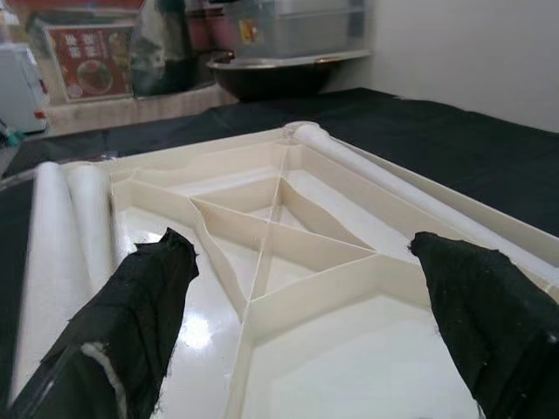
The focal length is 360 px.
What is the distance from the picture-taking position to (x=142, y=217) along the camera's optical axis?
37.2 centimetres

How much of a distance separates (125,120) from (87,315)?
43.65 inches

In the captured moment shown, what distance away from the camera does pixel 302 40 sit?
0.818 m

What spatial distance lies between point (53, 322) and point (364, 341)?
0.176 metres

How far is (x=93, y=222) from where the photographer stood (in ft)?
1.005

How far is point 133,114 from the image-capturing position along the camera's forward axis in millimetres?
1045

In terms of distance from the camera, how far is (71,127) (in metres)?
1.001

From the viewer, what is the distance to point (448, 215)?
30.8 centimetres

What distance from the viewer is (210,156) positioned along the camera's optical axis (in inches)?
18.70

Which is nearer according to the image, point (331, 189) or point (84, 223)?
point (84, 223)

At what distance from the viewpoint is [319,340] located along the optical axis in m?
0.228

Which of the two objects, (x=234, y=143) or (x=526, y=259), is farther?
(x=234, y=143)

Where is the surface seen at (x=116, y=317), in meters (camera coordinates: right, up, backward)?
(-0.030, -0.019, -0.063)

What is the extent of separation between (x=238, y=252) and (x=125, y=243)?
109mm

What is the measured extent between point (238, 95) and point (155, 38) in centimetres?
34.5

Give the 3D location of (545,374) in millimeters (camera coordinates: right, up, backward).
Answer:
(44, -28, -61)

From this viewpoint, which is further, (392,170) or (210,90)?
(210,90)

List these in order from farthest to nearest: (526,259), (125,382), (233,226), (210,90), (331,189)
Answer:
1. (210,90)
2. (331,189)
3. (233,226)
4. (526,259)
5. (125,382)

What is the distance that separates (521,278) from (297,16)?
845mm

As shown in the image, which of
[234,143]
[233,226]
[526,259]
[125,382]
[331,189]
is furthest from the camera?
[234,143]

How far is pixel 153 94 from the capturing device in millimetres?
1062

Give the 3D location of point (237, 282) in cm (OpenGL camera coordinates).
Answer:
(-3.3, -4.9, -24.7)

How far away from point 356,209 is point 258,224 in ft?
0.377
